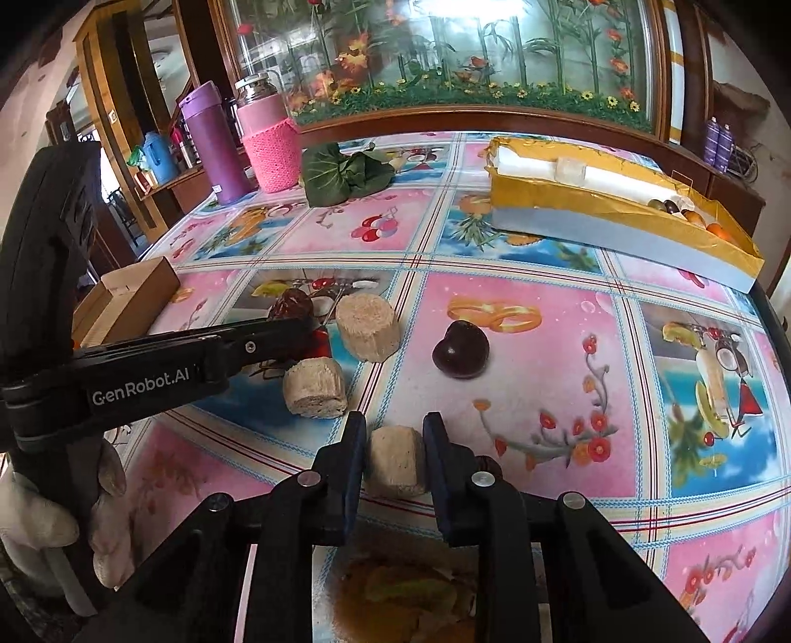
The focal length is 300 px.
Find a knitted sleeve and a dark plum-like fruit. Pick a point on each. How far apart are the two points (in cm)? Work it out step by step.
Knitted sleeve: at (267, 144), depth ≈ 32.3 cm
Dark plum-like fruit: at (461, 349), depth ≈ 13.2 cm
Difference in the image plane ≈ 33.6 cm
Depth difference = 32.3 - 13.2 = 19.1 cm
Straight-line distance = sqrt(difference in the image plane^2 + depth difference^2) = sqrt(33.6^2 + 19.1^2) = 38.6 cm
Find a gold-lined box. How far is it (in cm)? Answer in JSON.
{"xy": [618, 218], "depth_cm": 16.0}
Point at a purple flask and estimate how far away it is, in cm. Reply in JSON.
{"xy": [213, 149], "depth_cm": 34.7}
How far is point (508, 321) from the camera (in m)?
0.160
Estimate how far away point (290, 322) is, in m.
0.150
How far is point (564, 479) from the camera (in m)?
0.102
